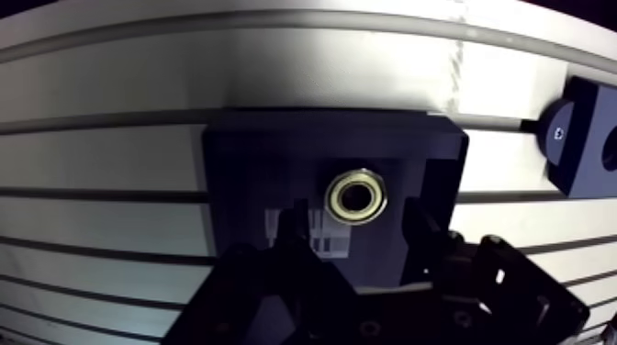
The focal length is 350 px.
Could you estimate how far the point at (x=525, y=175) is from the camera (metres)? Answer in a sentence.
Relative to the camera, the point at (x=525, y=175) sits at a depth of 0.196 metres.

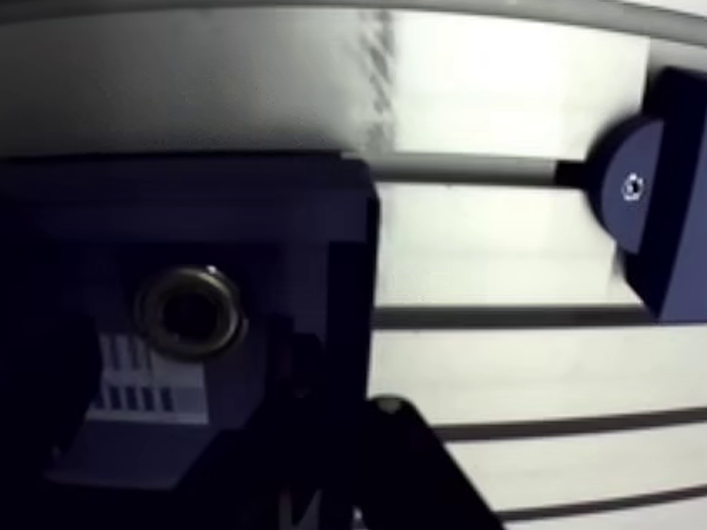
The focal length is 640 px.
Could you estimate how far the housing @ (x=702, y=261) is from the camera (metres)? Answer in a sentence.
Relative to the camera, the housing @ (x=702, y=261) sits at a depth of 0.175 metres.

